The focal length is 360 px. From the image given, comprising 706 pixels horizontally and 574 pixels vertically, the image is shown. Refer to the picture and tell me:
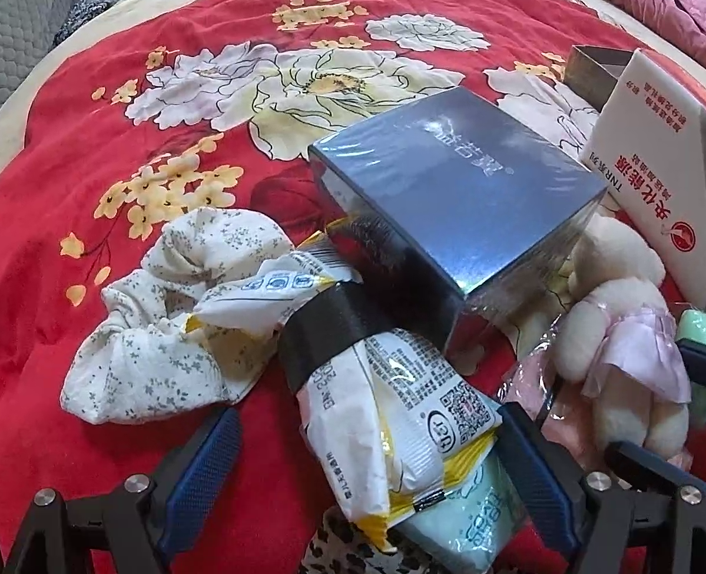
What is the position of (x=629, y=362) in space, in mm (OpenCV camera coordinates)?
(88, 23, 88)

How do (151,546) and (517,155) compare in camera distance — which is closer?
(151,546)

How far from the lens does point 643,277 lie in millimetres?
111

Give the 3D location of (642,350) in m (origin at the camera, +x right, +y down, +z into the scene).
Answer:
(0.095, 0.019, 0.090)

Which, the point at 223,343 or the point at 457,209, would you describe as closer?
the point at 457,209

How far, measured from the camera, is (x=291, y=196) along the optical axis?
0.173 meters

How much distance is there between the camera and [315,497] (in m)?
0.110

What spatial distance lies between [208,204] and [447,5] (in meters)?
0.380

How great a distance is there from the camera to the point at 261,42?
0.923 ft

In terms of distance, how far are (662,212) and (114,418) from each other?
25.7 cm

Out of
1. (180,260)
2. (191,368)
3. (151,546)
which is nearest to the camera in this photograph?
(151,546)

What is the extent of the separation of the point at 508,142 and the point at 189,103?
0.252m

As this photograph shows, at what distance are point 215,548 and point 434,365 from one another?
103mm

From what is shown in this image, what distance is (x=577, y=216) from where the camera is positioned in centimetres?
9.6

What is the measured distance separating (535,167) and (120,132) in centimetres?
30.2

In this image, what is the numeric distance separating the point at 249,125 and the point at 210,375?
0.515 ft

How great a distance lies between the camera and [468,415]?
0.089m

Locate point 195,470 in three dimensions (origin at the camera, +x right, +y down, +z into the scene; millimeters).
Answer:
(-41, 46, 78)

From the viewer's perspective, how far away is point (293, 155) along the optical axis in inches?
7.37

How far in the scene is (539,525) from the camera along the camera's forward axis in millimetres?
67

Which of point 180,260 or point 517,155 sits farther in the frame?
point 180,260

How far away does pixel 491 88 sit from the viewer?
214 mm

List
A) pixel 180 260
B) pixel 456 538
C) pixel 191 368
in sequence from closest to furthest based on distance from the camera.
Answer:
pixel 456 538, pixel 191 368, pixel 180 260
